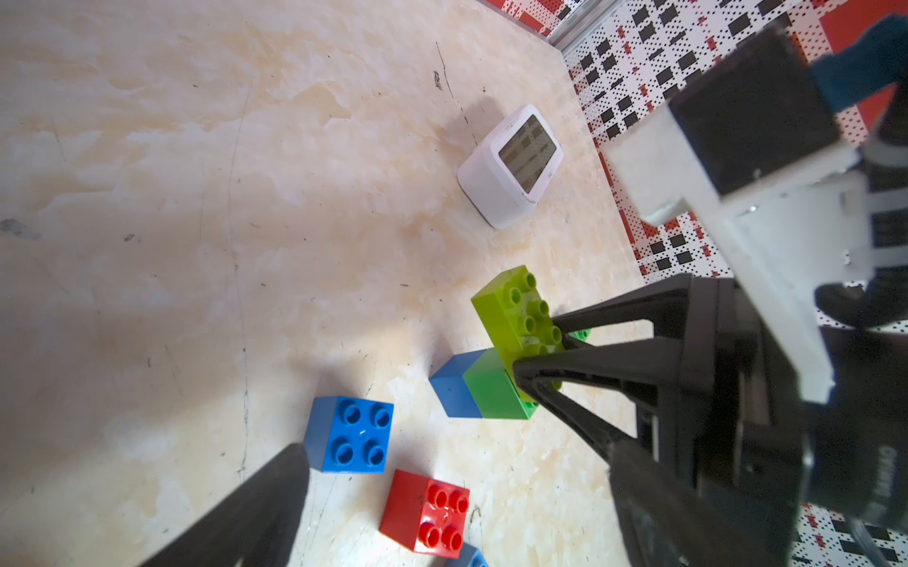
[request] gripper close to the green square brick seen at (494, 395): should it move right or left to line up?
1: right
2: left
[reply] 1
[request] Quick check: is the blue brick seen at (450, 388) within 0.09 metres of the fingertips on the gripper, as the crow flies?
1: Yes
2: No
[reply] 2
